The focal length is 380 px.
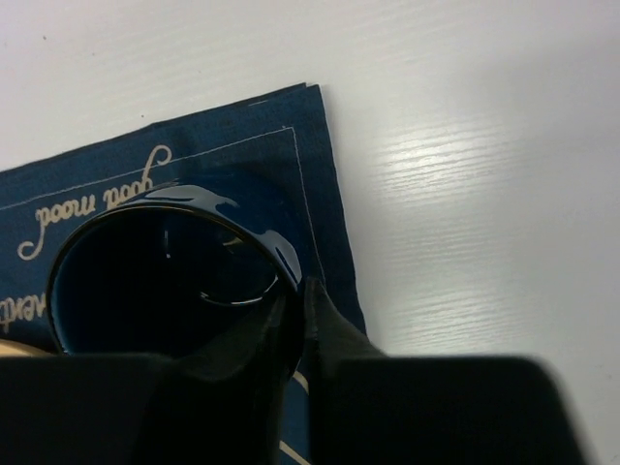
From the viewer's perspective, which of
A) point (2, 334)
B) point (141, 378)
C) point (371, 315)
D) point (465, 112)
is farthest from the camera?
point (2, 334)

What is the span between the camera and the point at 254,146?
205mm

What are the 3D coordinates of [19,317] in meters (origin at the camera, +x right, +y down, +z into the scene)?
(-0.183, 0.051, 0.237)

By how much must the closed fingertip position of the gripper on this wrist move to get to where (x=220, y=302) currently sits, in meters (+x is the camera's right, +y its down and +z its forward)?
(-0.044, 0.017, 0.057)

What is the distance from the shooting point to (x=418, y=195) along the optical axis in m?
0.20

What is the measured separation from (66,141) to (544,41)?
263mm

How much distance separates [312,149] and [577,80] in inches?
5.34

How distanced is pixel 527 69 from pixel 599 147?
54mm

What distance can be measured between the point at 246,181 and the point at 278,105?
1.85 inches

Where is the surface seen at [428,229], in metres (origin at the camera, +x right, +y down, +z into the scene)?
(0.063, -0.003, 0.206)

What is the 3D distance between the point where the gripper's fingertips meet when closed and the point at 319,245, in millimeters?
62

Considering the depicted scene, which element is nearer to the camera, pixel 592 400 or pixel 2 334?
pixel 592 400

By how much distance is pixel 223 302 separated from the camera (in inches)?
8.14

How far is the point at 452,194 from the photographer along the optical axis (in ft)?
0.66

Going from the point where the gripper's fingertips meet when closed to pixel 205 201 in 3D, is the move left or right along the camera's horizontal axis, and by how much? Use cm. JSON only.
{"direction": "left", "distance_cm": 3.2}

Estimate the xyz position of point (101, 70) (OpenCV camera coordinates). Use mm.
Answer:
(-118, -92, 211)

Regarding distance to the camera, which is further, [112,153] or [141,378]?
[112,153]

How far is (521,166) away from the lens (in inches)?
7.73

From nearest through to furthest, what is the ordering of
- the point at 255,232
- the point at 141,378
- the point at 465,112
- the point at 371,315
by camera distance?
the point at 141,378, the point at 255,232, the point at 465,112, the point at 371,315

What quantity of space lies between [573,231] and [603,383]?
0.09 metres

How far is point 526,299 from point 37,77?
301mm

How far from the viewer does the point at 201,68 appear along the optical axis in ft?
0.67

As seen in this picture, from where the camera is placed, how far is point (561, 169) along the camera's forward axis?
0.20 metres

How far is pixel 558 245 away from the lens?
0.20m

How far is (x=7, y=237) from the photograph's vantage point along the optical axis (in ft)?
0.76

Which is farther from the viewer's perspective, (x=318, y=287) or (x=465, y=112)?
(x=465, y=112)

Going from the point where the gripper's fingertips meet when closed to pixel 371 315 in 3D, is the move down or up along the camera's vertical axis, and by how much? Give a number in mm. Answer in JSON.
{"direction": "down", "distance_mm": 26}
